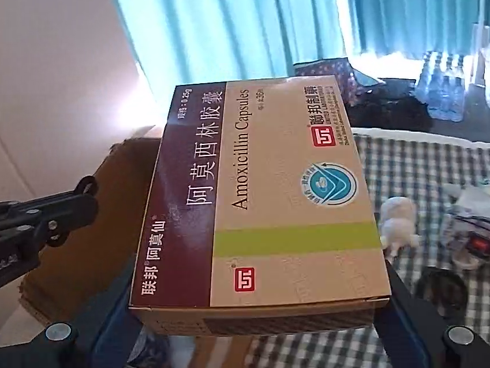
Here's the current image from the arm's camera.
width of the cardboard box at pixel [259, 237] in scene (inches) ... 2.9
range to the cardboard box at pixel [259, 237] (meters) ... 0.104
